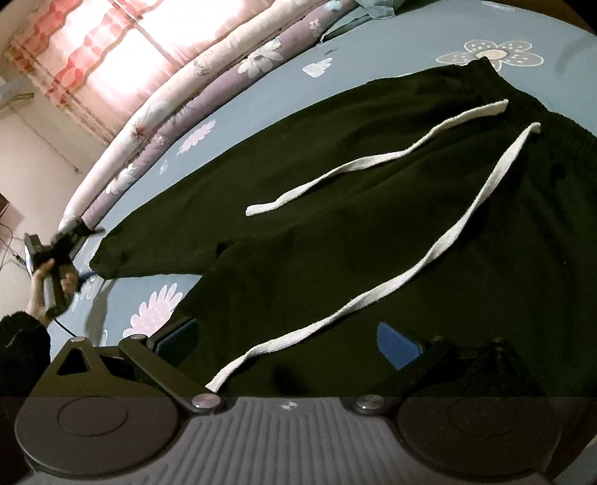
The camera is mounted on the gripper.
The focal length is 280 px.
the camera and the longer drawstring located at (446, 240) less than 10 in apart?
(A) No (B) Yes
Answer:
(B) Yes
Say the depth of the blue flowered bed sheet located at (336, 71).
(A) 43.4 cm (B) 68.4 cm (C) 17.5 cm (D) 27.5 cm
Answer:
(A) 43.4 cm
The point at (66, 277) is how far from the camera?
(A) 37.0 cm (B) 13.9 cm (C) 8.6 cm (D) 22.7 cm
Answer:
(A) 37.0 cm
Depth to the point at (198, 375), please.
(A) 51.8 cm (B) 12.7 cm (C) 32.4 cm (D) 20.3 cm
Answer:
(D) 20.3 cm
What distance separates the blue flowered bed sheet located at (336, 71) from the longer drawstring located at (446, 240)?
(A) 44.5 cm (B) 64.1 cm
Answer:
(A) 44.5 cm
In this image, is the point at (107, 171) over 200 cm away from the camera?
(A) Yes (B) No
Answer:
(B) No
